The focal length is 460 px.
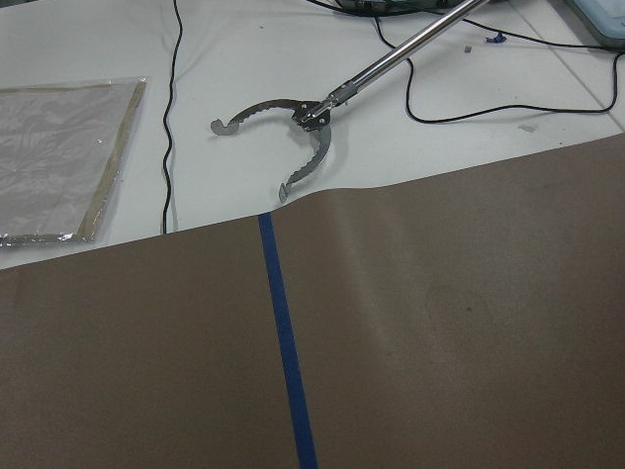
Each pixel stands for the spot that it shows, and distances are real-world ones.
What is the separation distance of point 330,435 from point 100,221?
0.371m

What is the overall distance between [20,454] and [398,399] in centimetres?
23.1

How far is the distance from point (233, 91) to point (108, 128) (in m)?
0.171

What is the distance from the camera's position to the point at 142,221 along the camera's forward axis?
512 mm

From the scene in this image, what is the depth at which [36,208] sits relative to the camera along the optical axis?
524 mm

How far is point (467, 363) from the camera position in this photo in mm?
281

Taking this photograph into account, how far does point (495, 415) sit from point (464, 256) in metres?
0.107

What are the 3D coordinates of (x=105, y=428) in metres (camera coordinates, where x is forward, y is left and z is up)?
(0.281, 0.127, -0.119)

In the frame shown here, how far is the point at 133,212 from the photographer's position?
1.709 ft

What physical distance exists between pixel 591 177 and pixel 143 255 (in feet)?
1.145

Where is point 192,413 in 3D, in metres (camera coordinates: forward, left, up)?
(0.281, 0.073, -0.109)

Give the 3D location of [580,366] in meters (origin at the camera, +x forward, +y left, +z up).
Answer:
(0.273, -0.160, -0.079)

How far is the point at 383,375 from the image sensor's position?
0.925ft

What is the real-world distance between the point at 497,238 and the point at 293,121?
0.330m

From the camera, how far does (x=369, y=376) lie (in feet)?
0.927

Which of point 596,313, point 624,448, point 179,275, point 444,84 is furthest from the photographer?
point 444,84

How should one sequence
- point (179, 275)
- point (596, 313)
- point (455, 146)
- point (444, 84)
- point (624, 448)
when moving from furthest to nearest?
point (444, 84) → point (455, 146) → point (179, 275) → point (596, 313) → point (624, 448)

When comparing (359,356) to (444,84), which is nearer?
(359,356)

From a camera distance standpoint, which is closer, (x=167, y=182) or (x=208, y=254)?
(x=208, y=254)

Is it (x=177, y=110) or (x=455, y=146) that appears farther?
(x=177, y=110)

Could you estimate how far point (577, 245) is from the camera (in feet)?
1.050

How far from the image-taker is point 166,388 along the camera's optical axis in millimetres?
292

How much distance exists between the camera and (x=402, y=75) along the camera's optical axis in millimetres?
614
